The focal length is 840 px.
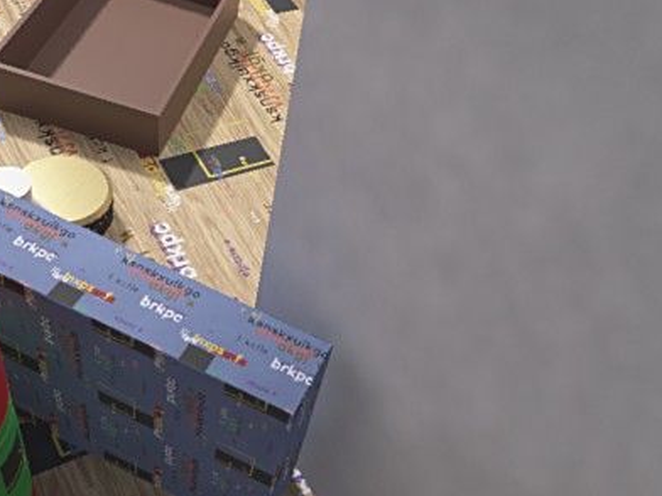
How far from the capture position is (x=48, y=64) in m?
0.877

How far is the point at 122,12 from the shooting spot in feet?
3.125

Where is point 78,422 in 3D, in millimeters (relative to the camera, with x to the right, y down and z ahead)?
(-176, 122, 587)

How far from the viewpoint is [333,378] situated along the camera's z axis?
52.8 centimetres

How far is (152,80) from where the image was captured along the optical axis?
890mm

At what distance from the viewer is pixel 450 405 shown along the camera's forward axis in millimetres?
415

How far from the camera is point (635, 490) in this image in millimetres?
315

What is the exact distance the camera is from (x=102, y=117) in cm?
80.3

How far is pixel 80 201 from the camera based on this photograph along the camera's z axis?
72.6 cm

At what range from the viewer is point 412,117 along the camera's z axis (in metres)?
0.370
